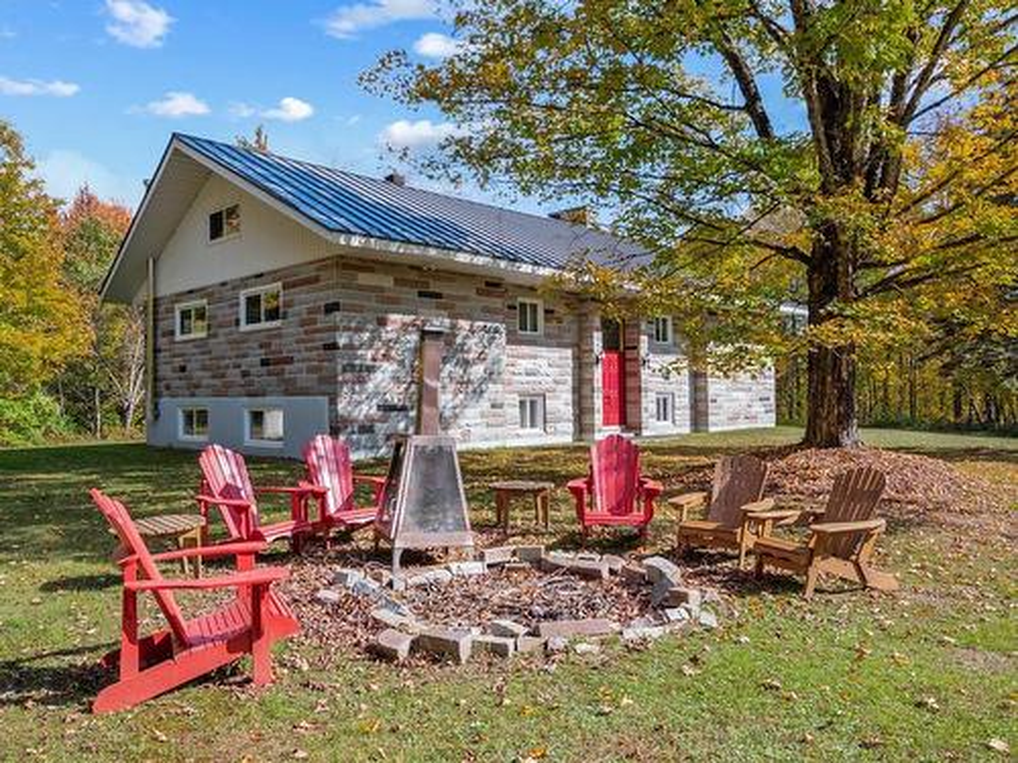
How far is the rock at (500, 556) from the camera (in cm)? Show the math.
Edges: (480, 558), (514, 553)
Physical size ≈ 25.8 cm
Apparent size = √((514 - 480)² + (558 - 553)²) = 34 px
Focal length ≈ 830 px
Distance from the camera = focal length · physical size / apparent size = 830 · 25.8 / 34 = 629.8 cm
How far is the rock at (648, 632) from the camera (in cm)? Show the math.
Edges: (621, 635), (668, 630)
Physical size ≈ 26.3 cm
Apparent size = √((668 - 621)² + (635 - 630)²) = 47 px
Distance from the camera = focal length · physical size / apparent size = 830 · 26.3 / 47 = 464.4 cm
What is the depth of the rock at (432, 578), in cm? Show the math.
Edges: (407, 580), (451, 573)
Physical size ≈ 31.7 cm
Apparent size = √((451 - 407)² + (580 - 573)²) = 45 px
Distance from the camera = focal length · physical size / apparent size = 830 · 31.7 / 45 = 584.7 cm
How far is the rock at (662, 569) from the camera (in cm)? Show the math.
Edges: (642, 565), (681, 570)
Physical size ≈ 26.3 cm
Apparent size = √((681 - 642)² + (570 - 565)²) = 39 px
Distance from the camera = focal length · physical size / apparent size = 830 · 26.3 / 39 = 559.7 cm
